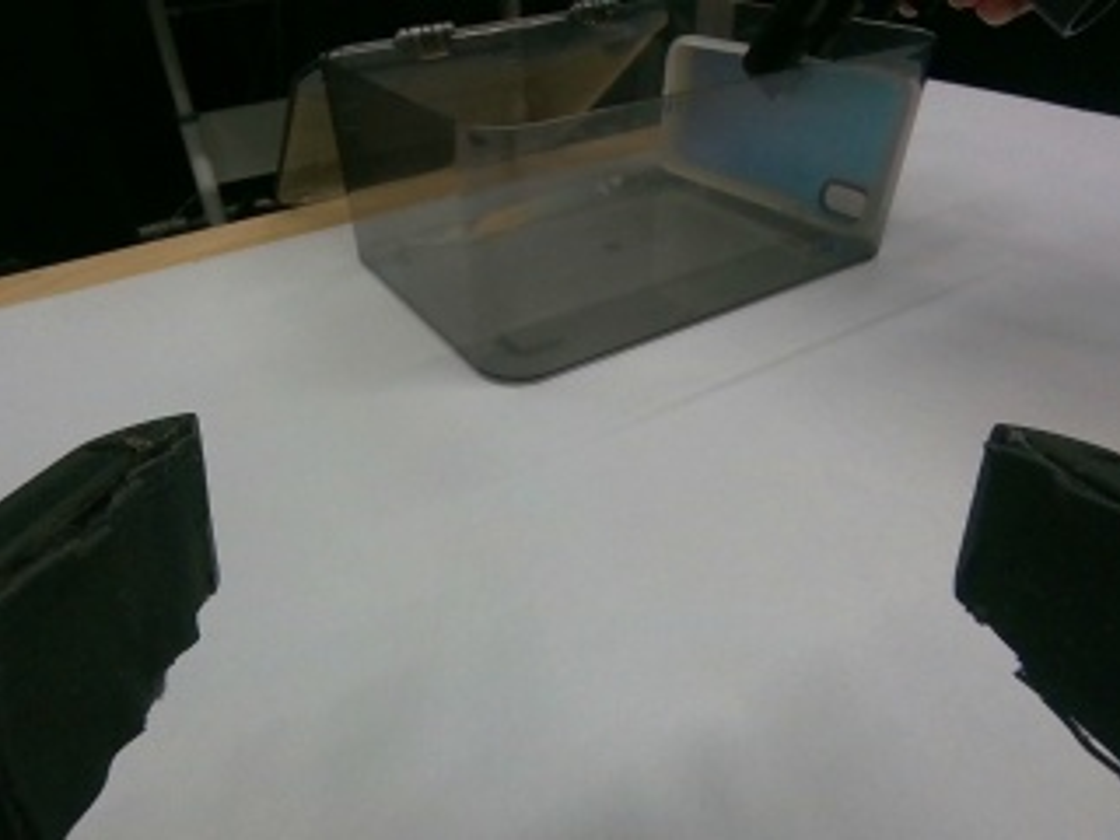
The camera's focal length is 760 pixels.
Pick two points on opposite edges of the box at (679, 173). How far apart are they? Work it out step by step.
True size ≈ 25.1 cm
Opposite edges: (356, 221), (903, 141)
Size in pixels = √((903 - 356)² + (221 - 141)²) = 553 px
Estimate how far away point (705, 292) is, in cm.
32.1
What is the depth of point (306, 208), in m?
0.488
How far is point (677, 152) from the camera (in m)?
0.275
